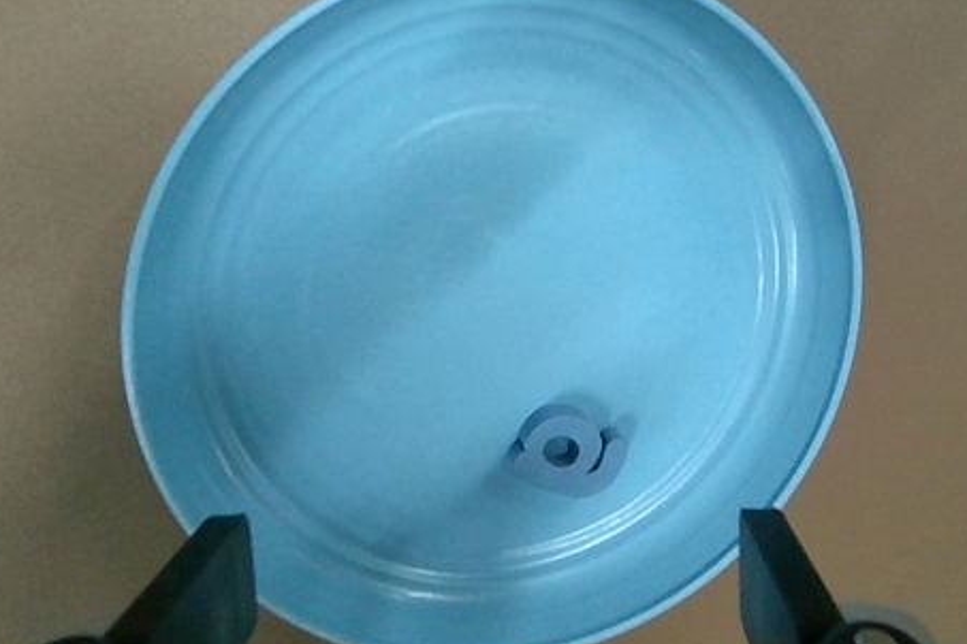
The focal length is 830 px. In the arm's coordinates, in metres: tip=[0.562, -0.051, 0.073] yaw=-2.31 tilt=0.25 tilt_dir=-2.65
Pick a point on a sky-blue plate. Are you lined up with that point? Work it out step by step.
Sky-blue plate: pixel (293, 220)
Going straight down, the gripper lands at: (450, 383)
Offset right in the picture ≈ -0.039 m
Offset up in the picture ≈ 0.050 m
Picture right, in the arm's axes = (cos(yaw), sin(yaw)) = (cos(-2.31), sin(-2.31)) = (-0.674, -0.739)
Picture up, in the arm's axes = (-sin(yaw), cos(yaw)) = (0.739, -0.674)
Move = offset right * picture right + offset up * picture up = -0.039 * (-0.674, -0.739) + 0.050 * (0.739, -0.674) = (0.063, -0.005) m
Goal = tip + move = (0.562, -0.051) + (0.063, -0.005) = (0.625, -0.056) m
Length of the move = sqrt(0.063^2 + (-0.005)^2) = 0.063 m
Lined up (within 0.02 m)? 0.063 >= 0.02, so no
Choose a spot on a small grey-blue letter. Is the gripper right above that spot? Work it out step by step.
Small grey-blue letter: pixel (571, 451)
Going straight down, the gripper lands at: (450, 383)
Offset right in the picture ≈ 0.034 m
Offset up in the picture ≈ -0.024 m
Picture right, in the arm's axes = (cos(yaw), sin(yaw)) = (cos(-2.31), sin(-2.31)) = (-0.674, -0.739)
Picture up, in the arm's axes = (-sin(yaw), cos(yaw)) = (0.739, -0.674)
Move = offset right * picture right + offset up * picture up = 0.034 * (-0.674, -0.739) + (-0.024) * (0.739, -0.674) = (-0.041, -0.009) m
Goal = tip + move = (0.562, -0.051) + (-0.041, -0.009) = (0.521, -0.060) m
Length of the move = sqrt((-0.041)^2 + (-0.009)^2) = 0.042 m
Lined up (within 0.02 m)? 0.042 >= 0.02, so no
